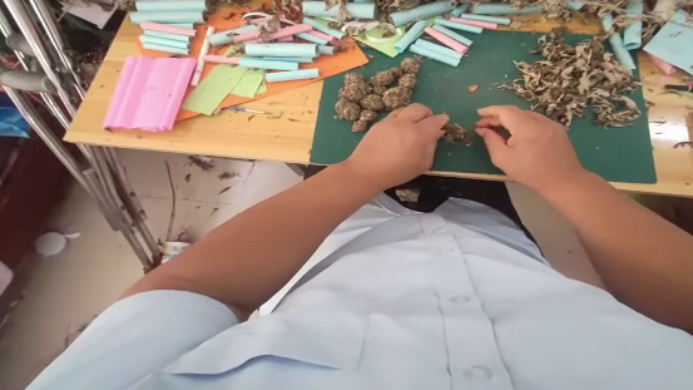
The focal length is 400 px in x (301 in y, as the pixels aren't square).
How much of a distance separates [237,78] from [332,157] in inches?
8.27

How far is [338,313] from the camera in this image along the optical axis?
0.268m

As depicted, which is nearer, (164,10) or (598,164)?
(598,164)

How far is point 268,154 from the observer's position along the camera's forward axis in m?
0.527

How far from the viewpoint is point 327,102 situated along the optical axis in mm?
536

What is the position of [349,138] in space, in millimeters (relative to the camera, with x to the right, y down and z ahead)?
(5, -101, 520)

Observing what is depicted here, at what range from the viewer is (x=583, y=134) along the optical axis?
50.7 cm

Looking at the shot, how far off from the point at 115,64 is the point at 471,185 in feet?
1.950

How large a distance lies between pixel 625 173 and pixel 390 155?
320 mm

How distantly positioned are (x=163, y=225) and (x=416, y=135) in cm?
108.5

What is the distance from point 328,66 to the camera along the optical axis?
21.17 inches

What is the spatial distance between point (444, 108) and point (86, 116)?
19.49 inches

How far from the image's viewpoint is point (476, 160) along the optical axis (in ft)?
1.652

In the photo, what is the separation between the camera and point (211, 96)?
548 mm

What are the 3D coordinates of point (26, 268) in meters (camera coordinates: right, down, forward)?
(-0.921, 0.267, 1.267)

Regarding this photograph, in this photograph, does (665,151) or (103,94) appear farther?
(103,94)

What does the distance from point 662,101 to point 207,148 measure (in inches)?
24.85

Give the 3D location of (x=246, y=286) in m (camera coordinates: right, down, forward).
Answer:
(-0.090, 0.108, 0.393)

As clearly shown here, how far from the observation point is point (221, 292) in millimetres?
380

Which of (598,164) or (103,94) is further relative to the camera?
(103,94)

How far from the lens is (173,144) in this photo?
541mm
